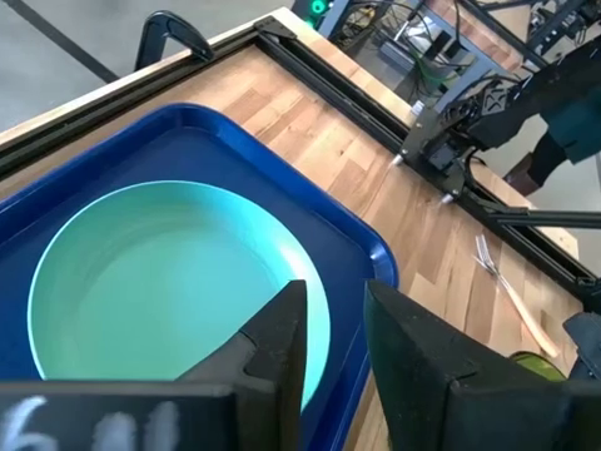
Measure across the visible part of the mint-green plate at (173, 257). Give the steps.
Actual size: about 25.0 cm
Edges: (35, 272), (325, 301)
Apparent size = sqrt((325 - 35)^2 + (301 - 272)^2) = 291 px
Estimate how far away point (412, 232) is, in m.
0.60
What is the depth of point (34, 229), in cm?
35.1
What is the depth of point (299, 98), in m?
0.66
